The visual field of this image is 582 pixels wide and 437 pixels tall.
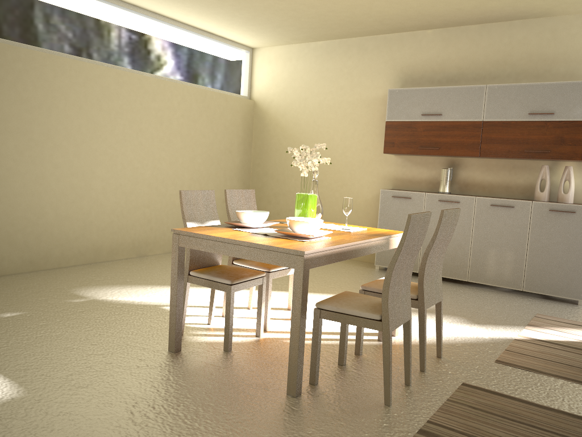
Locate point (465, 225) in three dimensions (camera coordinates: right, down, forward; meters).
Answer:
(1.98, 0.07, 5.72)

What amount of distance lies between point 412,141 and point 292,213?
2206 millimetres

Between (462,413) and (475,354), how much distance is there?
39.0 inches

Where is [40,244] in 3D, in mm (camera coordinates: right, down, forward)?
(-2579, 266, 5180)

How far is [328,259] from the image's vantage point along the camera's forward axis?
111 inches

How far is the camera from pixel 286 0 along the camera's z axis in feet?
17.8

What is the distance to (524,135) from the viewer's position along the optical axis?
17.5 feet

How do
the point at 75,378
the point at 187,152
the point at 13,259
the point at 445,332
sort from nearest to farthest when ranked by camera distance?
1. the point at 75,378
2. the point at 445,332
3. the point at 13,259
4. the point at 187,152

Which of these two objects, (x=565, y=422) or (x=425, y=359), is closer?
(x=565, y=422)

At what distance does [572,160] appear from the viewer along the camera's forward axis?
5.15 m

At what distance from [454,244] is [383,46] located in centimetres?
272

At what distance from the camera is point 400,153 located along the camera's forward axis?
611 cm

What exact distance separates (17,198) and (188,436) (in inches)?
145

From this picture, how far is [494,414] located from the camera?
2624mm

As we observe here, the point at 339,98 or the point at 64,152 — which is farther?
the point at 339,98

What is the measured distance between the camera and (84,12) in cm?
544

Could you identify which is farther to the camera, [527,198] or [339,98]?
[339,98]

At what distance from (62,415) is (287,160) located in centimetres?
550

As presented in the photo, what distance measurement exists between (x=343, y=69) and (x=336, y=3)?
1513 mm

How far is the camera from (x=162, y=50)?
20.9 feet

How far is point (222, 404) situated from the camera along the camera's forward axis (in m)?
2.56

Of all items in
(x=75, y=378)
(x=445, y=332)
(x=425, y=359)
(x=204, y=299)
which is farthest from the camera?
(x=204, y=299)

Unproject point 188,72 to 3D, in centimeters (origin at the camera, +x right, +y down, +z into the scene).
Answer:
(-137, -195, 674)
